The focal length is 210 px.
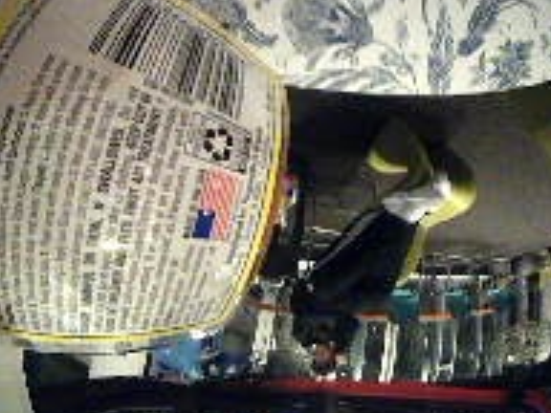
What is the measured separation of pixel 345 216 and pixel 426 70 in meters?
2.363

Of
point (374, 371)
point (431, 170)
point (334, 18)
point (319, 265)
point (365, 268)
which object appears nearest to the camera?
point (334, 18)

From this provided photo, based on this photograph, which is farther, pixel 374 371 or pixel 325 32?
pixel 374 371

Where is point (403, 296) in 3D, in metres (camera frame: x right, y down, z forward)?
(1.613, 1.140, 2.399)

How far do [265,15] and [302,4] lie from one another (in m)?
0.037

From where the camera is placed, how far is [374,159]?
1.437 m

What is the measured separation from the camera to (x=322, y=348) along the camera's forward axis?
152.1 centimetres

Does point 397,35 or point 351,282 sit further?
point 351,282

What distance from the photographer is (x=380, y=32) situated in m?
0.157

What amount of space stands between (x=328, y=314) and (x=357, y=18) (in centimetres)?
170.4

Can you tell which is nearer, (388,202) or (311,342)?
(388,202)

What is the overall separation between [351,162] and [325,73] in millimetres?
1455

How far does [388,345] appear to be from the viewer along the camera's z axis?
3507mm

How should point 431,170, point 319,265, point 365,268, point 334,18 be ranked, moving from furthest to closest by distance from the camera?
point 319,265 → point 365,268 → point 431,170 → point 334,18

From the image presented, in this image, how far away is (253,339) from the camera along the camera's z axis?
348.8cm

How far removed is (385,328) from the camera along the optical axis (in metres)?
3.688

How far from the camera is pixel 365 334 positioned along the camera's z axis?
3809mm

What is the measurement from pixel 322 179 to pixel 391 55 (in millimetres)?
1674

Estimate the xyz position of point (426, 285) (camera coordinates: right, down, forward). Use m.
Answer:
(2.885, 1.522, 3.534)

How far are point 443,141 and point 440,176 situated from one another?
0.770 meters

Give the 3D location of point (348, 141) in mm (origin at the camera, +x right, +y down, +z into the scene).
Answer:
(496, -426, 1379)

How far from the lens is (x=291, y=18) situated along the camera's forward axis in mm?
159

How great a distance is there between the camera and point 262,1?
0.145 meters
